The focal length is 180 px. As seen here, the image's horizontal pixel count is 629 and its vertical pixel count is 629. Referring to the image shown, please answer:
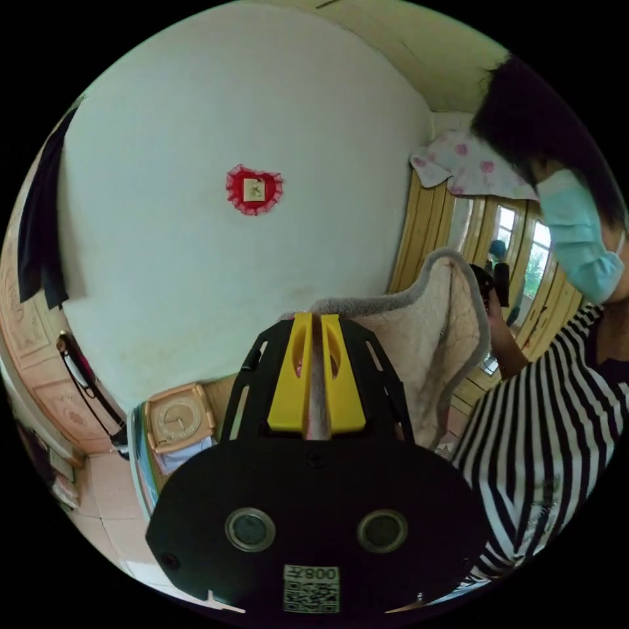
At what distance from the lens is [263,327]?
167.4 cm

